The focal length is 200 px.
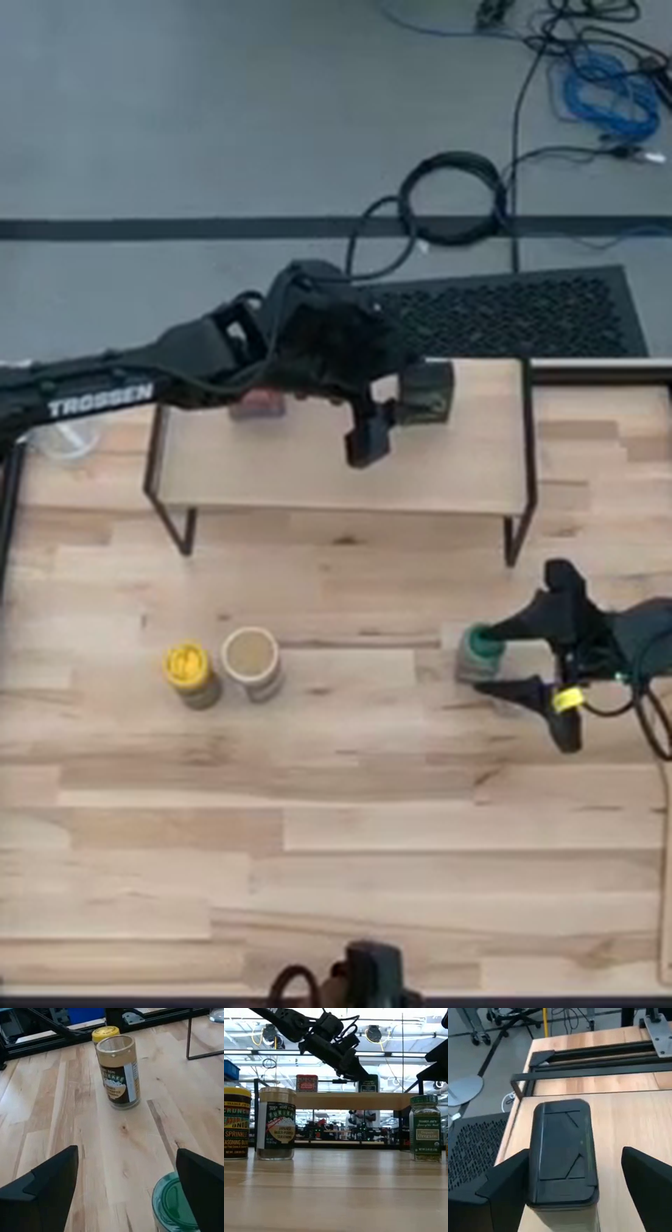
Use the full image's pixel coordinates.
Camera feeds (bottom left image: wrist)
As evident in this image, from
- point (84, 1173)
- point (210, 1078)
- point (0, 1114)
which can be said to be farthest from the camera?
point (0, 1114)

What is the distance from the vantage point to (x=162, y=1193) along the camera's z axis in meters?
0.131

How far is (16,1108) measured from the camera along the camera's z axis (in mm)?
422

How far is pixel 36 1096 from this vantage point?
1.451 feet

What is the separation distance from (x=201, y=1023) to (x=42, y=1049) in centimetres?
46.8

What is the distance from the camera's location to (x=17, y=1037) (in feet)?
8.300

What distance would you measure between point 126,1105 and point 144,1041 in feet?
0.905

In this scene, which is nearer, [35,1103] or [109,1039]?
[109,1039]

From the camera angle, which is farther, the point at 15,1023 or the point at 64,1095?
the point at 15,1023

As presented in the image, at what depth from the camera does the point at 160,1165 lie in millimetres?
267

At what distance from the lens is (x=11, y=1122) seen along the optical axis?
392mm

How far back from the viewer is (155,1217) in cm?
12.1

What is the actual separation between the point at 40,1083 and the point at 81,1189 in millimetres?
311

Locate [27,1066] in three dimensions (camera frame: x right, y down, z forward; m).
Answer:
(-0.238, -0.151, 0.562)

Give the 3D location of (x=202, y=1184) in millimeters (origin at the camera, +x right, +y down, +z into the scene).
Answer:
(37, 26, 82)

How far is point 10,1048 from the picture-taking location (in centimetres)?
63.1

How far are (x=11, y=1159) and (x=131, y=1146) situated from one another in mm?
193

